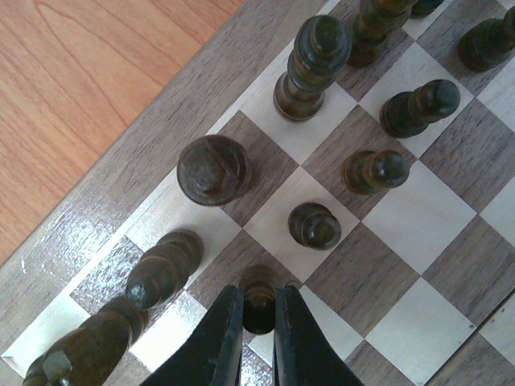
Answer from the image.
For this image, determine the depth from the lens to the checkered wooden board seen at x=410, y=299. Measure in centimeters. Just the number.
11.4
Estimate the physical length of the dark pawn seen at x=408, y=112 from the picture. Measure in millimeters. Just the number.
26
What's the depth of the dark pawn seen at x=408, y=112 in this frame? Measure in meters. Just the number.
0.097
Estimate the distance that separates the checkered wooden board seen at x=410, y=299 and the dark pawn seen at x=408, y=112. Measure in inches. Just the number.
2.6
